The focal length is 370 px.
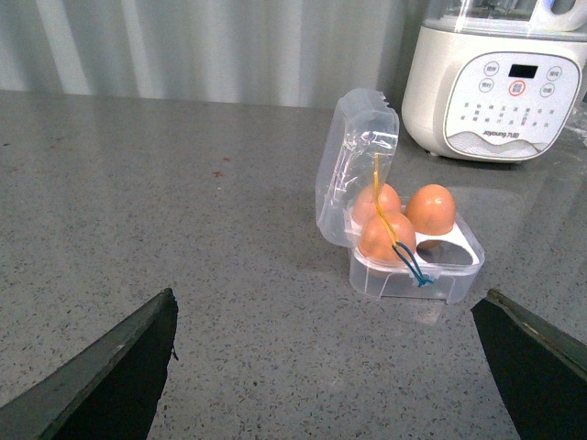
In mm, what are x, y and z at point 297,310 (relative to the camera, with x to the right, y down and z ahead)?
(3, 60, 262)

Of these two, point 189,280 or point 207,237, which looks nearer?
point 189,280

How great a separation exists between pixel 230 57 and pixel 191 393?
654 mm

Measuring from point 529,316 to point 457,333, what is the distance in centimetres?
18.1

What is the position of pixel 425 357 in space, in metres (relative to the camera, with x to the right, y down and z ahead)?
(0.084, 0.084, 0.232)

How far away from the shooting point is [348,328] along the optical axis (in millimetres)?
249

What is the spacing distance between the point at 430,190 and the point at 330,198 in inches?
4.26

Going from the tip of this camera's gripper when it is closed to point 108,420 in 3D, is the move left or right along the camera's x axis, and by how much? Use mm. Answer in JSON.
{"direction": "left", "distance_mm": 44}

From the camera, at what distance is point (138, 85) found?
29.11 inches

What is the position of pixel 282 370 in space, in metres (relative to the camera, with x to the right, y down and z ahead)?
(-0.007, 0.087, 0.219)

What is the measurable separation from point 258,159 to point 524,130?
0.344 metres

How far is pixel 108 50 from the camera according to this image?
0.707 meters

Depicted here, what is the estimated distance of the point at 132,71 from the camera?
0.724 m

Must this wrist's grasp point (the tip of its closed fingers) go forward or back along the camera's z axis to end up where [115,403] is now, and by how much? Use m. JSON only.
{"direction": "back", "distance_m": 0.031}

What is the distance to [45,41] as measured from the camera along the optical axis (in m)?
0.706

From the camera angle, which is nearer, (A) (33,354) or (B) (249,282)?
(A) (33,354)

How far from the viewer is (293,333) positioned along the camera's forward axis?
0.244 metres

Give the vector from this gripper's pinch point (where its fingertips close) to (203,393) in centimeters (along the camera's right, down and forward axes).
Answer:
(-5.9, 7.3, 10.3)

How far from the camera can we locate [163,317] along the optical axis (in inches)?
3.52

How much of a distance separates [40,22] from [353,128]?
774 millimetres

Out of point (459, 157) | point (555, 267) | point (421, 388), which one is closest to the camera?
point (421, 388)

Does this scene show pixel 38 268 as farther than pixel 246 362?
Yes

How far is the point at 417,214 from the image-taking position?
0.972ft

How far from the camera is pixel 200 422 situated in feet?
0.626

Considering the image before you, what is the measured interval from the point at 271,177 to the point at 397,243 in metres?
0.234

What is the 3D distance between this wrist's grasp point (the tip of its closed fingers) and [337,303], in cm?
17.2

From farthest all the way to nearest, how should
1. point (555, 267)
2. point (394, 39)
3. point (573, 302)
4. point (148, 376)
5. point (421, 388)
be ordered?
point (394, 39) → point (555, 267) → point (573, 302) → point (421, 388) → point (148, 376)
